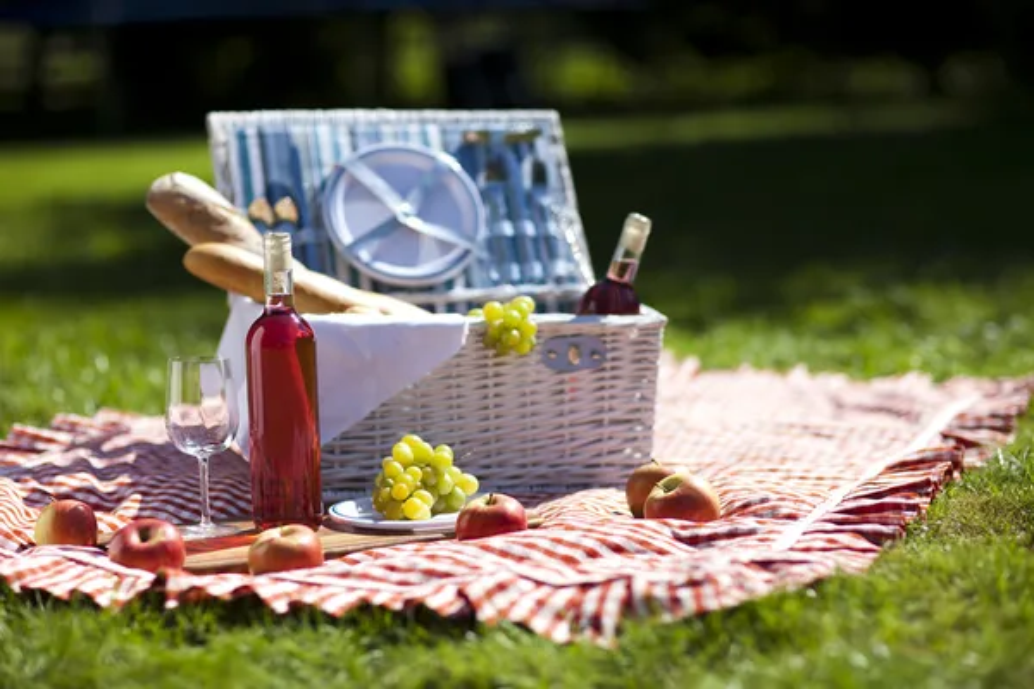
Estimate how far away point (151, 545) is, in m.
2.94
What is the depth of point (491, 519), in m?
3.12
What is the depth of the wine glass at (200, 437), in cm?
304.5
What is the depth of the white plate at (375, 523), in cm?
325.0
